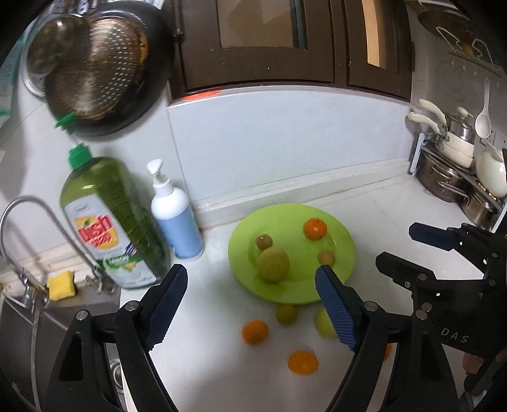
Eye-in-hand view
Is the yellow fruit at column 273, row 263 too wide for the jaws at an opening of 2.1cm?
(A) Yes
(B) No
A
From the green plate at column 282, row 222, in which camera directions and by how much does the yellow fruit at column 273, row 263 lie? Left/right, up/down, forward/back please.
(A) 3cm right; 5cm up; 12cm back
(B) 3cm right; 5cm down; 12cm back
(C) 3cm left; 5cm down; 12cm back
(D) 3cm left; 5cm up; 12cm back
C
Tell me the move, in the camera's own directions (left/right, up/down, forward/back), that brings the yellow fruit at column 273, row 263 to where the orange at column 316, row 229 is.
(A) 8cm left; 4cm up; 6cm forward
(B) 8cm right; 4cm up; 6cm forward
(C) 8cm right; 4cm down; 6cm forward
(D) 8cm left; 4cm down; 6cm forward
B
